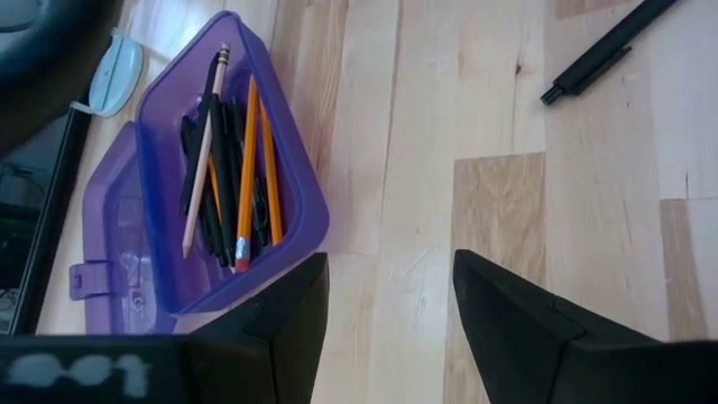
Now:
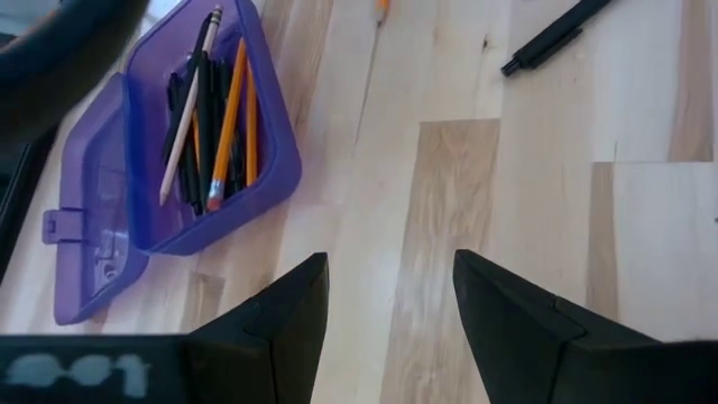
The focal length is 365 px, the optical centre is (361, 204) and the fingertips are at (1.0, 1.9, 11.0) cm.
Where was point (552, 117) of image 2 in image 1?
[606, 149]
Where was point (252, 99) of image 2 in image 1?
[269, 141]
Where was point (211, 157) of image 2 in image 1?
[232, 207]
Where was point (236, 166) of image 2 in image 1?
[259, 214]
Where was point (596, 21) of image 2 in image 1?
[647, 35]
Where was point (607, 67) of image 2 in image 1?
[665, 88]
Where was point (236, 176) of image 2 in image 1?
[259, 225]
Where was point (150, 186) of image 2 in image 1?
[172, 239]
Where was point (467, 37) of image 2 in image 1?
[496, 63]
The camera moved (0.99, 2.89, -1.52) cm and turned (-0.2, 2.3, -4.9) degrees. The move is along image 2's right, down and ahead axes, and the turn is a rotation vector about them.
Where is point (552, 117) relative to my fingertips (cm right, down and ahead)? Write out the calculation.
Match in image 1: (606, 149)
Lens distortion: small
Without the rotation = (606, 149) rotated by (0.2, -2.3, 4.9) degrees = (589, 169)
Shift in y = 169 - 117 = 52 px
Pixels from centre = 169 - 204 = -35 px
Depth = (focal length * move down - pixels from centre * move ahead) / shift = (365 * 2.89 - (-35) * (-1.52)) / 52 = (1054.85 - 53.2) / 52 = 1001.65 / 52 = 19.3 cm
Right of the camera: about 10.3 cm
Down from the camera: about -4.6 cm
From the fingertips = (right, down, depth) - fingertips = (10.3, -4.6, 19.3) - (1.0, 1.9, 11.0) = (9.3, -6.5, 8.3) cm
Would the fingertips close on that exact spot? no
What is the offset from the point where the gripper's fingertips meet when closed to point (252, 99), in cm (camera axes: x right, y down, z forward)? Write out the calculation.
Match in image 1: (269, 141)
Lens distortion: small
Without the rotation = (269, 141) rotated by (0.2, -2.3, 4.9) degrees = (259, 131)
Shift in y = 131 - 99 = 32 px
Pixels from centre = 131 - 204 = -73 px
Depth = (focal length * move down - pixels from centre * move ahead) / shift = (365 * 2.89 - (-73) * (-1.52)) / 32 = (1054.85 - 110.96) / 32 = 943.89 / 32 = 29.5 cm
Right of the camera = (x - centre x) * depth / focal length = (252 - 361) * 29.5 / 365 = -8.8 cm
Down from the camera = (y - centre y) * depth / focal length = (99 - 204) * 29.5 / 365 = -8.5 cm
From the fingertips = (right, down, depth) - fingertips = (-8.8, -8.5, 29.5) - (1.0, 1.9, 11.0) = (-9.8, -10.4, 18.5) cm
Would the fingertips close on that exact spot? no
